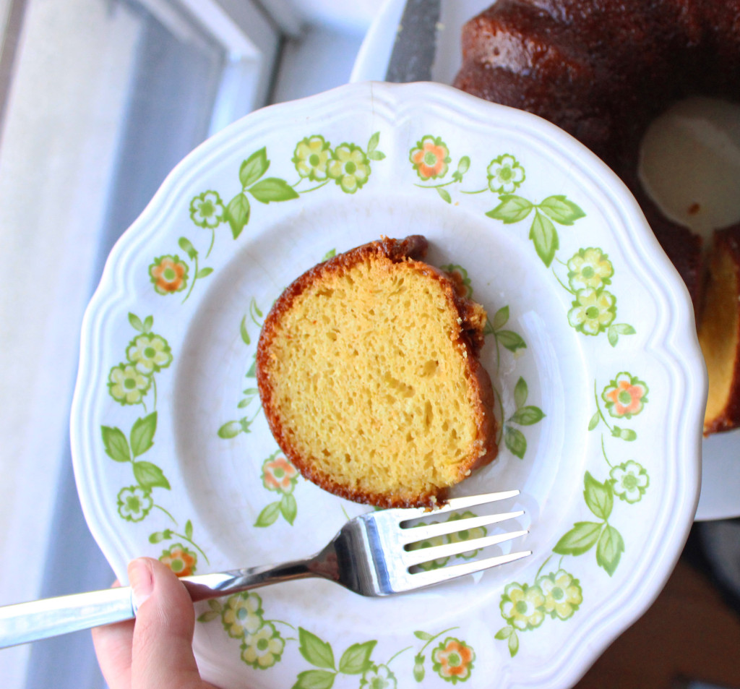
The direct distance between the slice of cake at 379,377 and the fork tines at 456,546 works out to 5.9 centimeters.
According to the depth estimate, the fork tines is 28.5 centimeters from the camera.
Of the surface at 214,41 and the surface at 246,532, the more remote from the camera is the surface at 214,41.
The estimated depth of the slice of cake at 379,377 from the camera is 29.6 centimeters.
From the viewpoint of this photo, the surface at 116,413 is 30.6 centimeters away.
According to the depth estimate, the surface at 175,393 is 31.1 centimeters from the camera.
